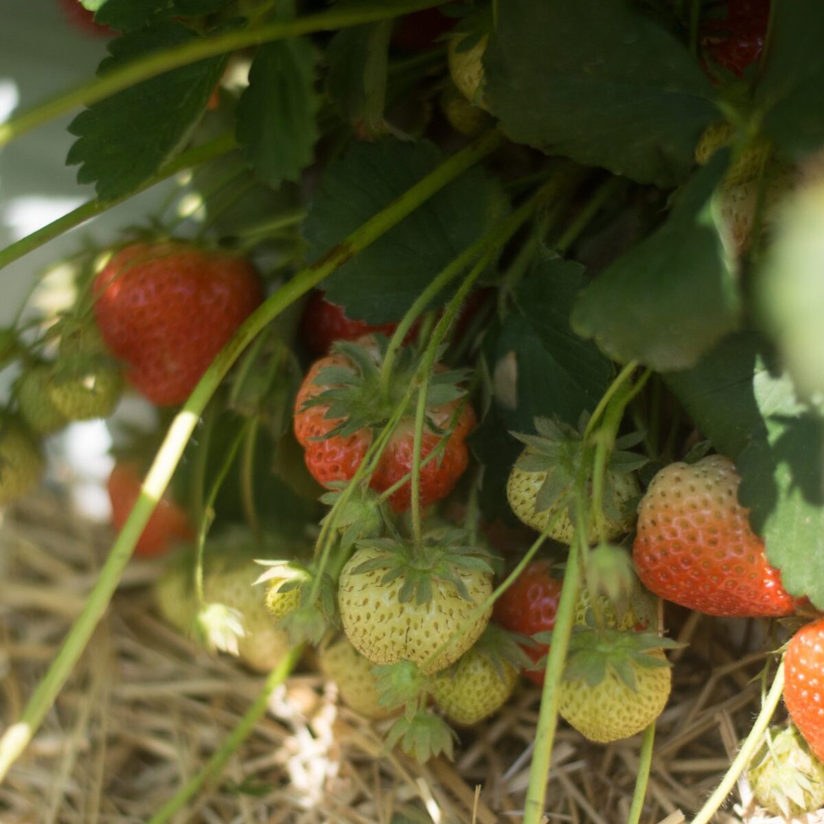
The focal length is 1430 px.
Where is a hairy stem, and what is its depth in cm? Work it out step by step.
Pixel: (453, 272)
Opposite edges: (380, 390), (547, 184)
Size in the image = √((547 - 380)² + (390 - 184)²) = 265 px
Actual size ≈ 5.8 cm
Distance from the camera = focal length × actual size / size in the image = 1430 × 5.8 / 265 = 31.3 cm
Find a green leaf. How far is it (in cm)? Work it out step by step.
Pixel: (534, 373)
Opposite edges: (491, 514), (568, 264)
Size in the image = √((568 - 491)² + (514 - 264)²) = 262 px
Actual size ≈ 5.9 cm
Distance from the camera = focal length × actual size / size in the image = 1430 × 5.9 / 262 = 32.2 cm
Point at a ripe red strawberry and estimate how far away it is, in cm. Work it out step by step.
Pixel: (371, 411)
Opposite edges: (300, 388), (468, 462)
Size in the image = √((468 - 300)² + (462 - 388)²) = 184 px
Actual size ≈ 4.0 cm
Distance from the camera = focal length × actual size / size in the image = 1430 × 4.0 / 184 = 31.1 cm
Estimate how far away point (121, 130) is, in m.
0.305
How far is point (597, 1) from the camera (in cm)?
28.0
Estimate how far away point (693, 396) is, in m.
0.292
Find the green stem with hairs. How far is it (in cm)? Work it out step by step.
Pixel: (426, 378)
Opposite edges: (416, 543), (490, 248)
Size in the image = √((490 - 416)² + (543 - 248)²) = 304 px
Actual size ≈ 6.2 cm
Distance from the camera = focal length × actual size / size in the image = 1430 × 6.2 / 304 = 29.2 cm
